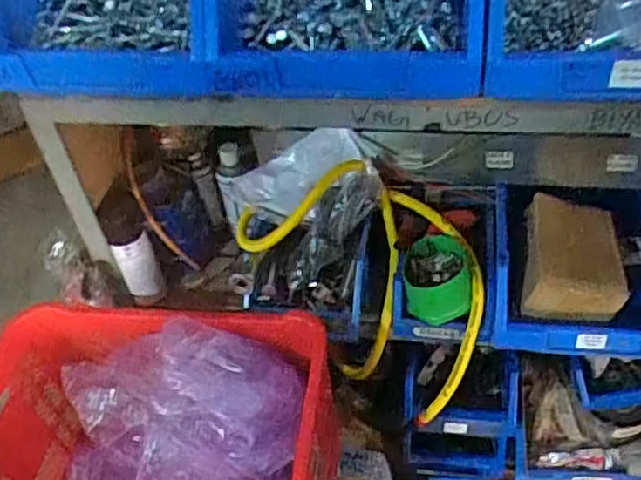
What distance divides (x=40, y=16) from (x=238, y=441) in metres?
0.63

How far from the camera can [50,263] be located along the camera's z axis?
1.16 m

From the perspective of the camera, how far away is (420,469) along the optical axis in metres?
1.28

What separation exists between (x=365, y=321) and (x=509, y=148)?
0.38 m

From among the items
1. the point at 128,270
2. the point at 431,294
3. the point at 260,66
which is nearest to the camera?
the point at 260,66

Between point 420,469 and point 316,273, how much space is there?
1.704 feet

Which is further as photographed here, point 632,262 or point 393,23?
point 632,262

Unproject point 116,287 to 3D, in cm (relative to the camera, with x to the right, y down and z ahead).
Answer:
(-35.6, 8.4, 112.0)

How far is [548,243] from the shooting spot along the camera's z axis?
105.5cm

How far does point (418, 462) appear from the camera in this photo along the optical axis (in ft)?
4.15

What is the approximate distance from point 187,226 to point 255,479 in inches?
17.45

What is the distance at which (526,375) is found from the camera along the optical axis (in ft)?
4.18

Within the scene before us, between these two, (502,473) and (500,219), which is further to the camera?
(502,473)

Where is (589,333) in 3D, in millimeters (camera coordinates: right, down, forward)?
(396, 138, 936)

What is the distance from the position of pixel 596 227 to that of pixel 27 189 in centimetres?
172.2

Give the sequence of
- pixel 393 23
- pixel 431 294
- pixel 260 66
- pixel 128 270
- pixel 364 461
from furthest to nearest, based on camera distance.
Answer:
pixel 364 461 → pixel 128 270 → pixel 431 294 → pixel 393 23 → pixel 260 66

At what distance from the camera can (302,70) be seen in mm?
700

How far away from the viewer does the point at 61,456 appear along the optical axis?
3.622 feet

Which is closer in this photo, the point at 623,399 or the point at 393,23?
the point at 393,23

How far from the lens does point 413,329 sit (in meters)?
1.00

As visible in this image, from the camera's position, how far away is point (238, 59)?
696mm

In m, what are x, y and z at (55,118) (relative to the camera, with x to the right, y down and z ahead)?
(-0.358, -0.165, 0.869)

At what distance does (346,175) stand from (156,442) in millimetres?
492
